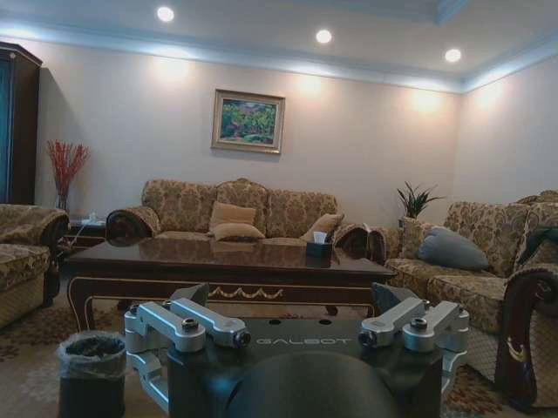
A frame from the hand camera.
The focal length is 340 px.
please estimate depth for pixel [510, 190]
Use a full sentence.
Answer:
Looking through the camera, pixel [510, 190] is about 3.51 m away.
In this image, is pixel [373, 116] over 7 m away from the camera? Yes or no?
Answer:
no
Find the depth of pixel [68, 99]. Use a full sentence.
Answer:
The distance from the camera to pixel [68, 99] comes out to 3.67 m.
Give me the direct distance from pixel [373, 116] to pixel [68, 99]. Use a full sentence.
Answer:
The Euclidean distance from pixel [373, 116] to pixel [68, 99] measures 3.46 m.
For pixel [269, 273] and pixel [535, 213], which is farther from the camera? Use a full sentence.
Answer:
Between pixel [269, 273] and pixel [535, 213], the object deeper in the scene is pixel [535, 213].
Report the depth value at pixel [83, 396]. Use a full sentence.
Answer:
The range from the camera to pixel [83, 396] is 1.19 m.
